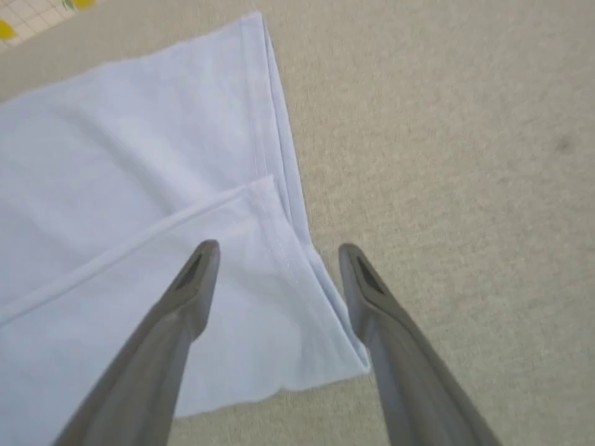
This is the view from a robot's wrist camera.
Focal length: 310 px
How far is it from the hem at pixel column 280, row 248 over to the spot at column 248, row 199?
That's roughly 0.037 meters.

depth from camera for the spot at column 248, row 199
It's 0.187 meters away.

Report the depth value at the hem at pixel column 280, row 248.
0.175 meters.

Which lies at the greater depth: the spot at column 361, row 60 or the spot at column 321, row 241?
The spot at column 361, row 60, by depth.

Which one is closer up, the spot at column 312, row 259 or the spot at column 395, row 415?
That's the spot at column 395, row 415.

distance camera the spot at column 446, row 222
Its depth is about 0.174 meters.

